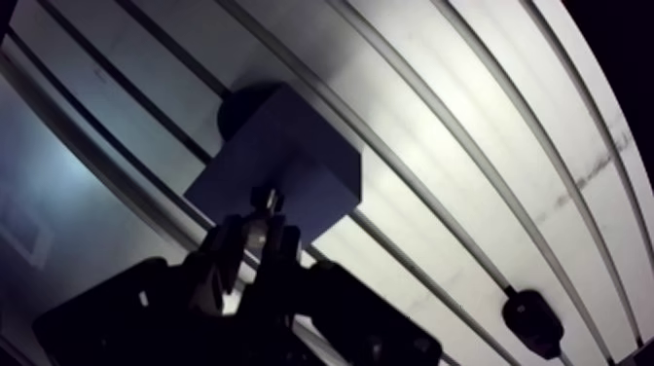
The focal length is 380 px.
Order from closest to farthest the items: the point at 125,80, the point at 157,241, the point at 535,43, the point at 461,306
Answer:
the point at 535,43, the point at 125,80, the point at 157,241, the point at 461,306

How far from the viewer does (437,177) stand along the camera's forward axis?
0.872ft

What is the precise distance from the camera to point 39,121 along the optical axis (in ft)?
0.842

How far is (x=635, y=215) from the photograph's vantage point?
0.262m

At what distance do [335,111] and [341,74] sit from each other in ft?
0.089

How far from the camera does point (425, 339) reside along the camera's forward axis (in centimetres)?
9.4

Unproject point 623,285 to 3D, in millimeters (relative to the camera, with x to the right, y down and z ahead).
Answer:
(331, 102, 303)

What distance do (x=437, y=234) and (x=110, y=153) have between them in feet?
0.925

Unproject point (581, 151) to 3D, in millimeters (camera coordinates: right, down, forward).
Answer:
(205, -33, 242)

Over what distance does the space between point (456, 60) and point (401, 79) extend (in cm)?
4.0

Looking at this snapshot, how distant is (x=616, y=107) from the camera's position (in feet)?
0.730

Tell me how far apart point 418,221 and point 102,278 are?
319 millimetres

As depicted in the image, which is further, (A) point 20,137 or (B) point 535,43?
(A) point 20,137

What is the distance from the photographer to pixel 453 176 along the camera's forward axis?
265 mm

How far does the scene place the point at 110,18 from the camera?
0.748ft

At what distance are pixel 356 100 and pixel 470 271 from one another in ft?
0.580

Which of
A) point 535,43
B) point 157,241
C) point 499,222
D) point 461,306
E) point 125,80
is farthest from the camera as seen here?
point 461,306

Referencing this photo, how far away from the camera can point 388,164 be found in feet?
0.881

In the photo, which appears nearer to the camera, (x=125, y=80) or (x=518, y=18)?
(x=518, y=18)

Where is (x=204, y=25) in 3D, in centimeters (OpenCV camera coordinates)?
(-8.1, -11.5, 22.9)

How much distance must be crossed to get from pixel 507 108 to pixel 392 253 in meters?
0.149

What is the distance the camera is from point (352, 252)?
11.89 inches

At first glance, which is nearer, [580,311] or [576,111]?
[576,111]
